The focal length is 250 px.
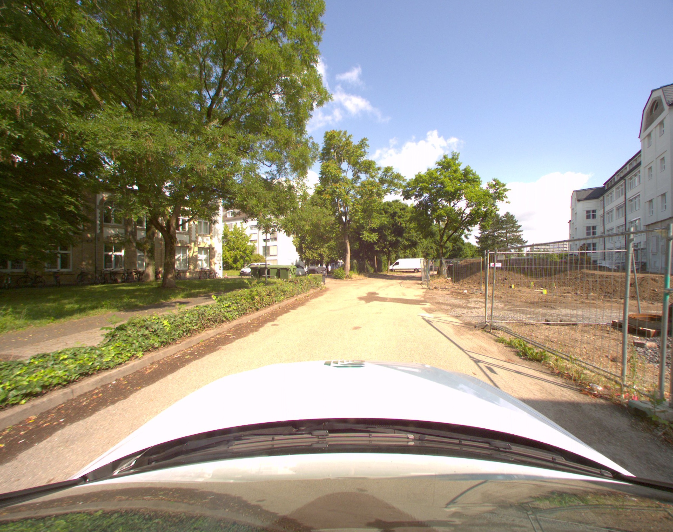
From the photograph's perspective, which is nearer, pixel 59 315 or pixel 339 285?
pixel 59 315

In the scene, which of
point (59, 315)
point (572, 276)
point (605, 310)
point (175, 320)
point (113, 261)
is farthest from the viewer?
point (113, 261)

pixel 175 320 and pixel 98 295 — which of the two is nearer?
pixel 175 320

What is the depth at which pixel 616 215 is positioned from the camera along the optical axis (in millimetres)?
50480

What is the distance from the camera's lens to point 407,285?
68.7ft

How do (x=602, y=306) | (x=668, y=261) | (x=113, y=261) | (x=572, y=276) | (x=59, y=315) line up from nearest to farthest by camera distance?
(x=59, y=315)
(x=602, y=306)
(x=572, y=276)
(x=113, y=261)
(x=668, y=261)

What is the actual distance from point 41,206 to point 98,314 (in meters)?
5.37

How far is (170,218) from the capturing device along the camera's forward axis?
251 inches

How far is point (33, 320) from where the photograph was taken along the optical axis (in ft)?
19.5

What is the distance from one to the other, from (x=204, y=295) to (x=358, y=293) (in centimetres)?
795

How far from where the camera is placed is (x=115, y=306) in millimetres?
7992

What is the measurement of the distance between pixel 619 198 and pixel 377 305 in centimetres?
6464

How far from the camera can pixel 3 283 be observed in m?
11.6

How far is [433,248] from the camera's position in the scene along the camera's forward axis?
69344 millimetres

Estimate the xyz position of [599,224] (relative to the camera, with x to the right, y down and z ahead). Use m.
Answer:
(61.58, -9.39, 60.06)

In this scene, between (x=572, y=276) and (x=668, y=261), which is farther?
(x=668, y=261)

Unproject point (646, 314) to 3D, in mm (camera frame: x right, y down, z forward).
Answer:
(7239, 1173, 5979)

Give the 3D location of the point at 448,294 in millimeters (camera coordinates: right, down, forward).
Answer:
(6127, 1678, 14427)

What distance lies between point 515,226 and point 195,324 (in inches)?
3374

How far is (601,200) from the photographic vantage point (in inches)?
2316

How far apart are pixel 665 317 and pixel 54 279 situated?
29960mm

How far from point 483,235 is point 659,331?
3152 inches

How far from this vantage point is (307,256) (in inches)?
1569
